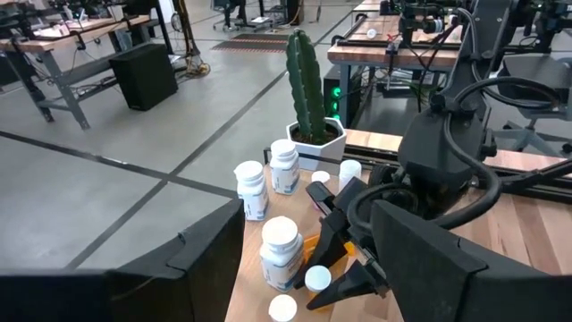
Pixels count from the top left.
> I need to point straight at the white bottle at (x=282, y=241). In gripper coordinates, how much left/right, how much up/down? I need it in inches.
Move the gripper 0.6 in to the left and 5.1 in down.
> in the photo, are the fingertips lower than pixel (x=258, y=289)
No.
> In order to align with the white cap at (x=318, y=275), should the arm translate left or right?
Looks like right.
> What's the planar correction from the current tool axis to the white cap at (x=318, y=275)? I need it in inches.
Aligning the claw with the white cap at (x=318, y=275) in the tool frame takes 0.8 in to the right and 6.3 in down.
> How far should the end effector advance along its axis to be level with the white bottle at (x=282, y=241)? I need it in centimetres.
Approximately 16.8 cm.
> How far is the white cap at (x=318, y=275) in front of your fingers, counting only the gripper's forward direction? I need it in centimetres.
The white cap at (x=318, y=275) is 14.9 cm ahead.
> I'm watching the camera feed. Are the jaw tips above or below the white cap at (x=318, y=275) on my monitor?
In the photo, the jaw tips are above the white cap at (x=318, y=275).
